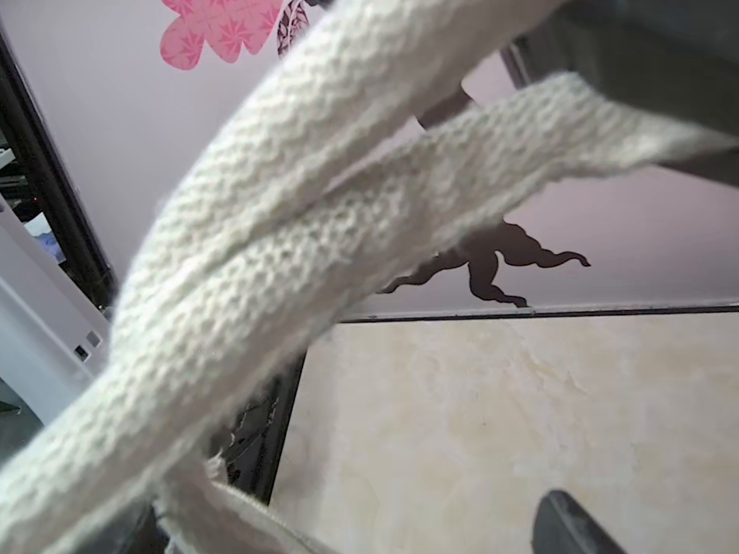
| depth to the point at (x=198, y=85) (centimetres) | 53.7 |
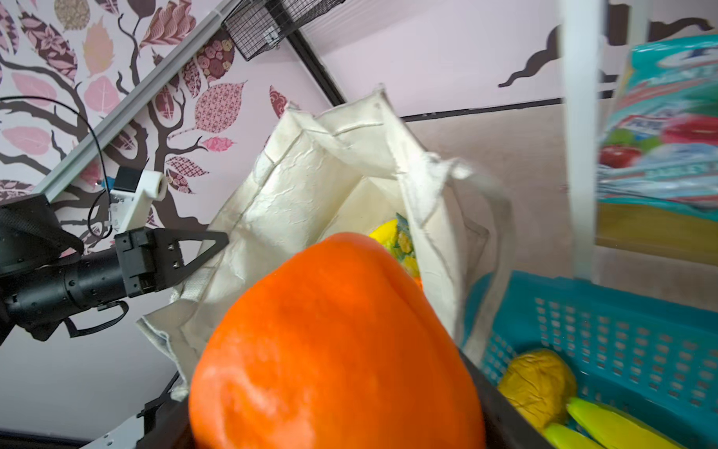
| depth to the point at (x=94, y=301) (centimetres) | 27.3 |
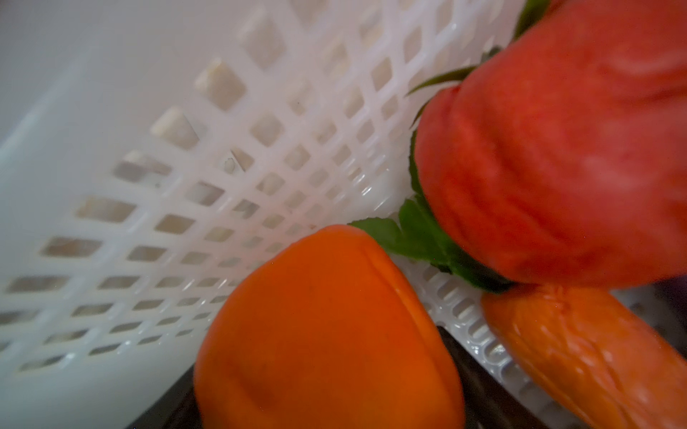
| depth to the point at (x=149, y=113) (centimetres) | 3.8 |
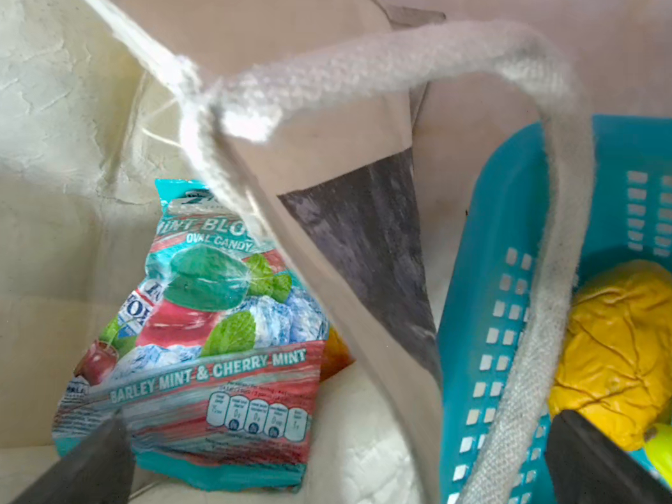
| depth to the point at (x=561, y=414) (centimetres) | 9.6 |
